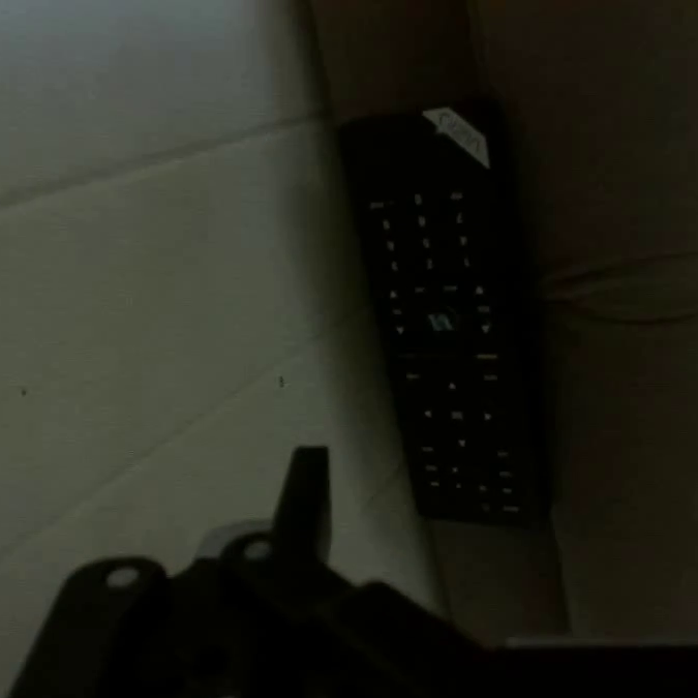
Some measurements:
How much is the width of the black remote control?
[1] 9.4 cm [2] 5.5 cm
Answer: [2]
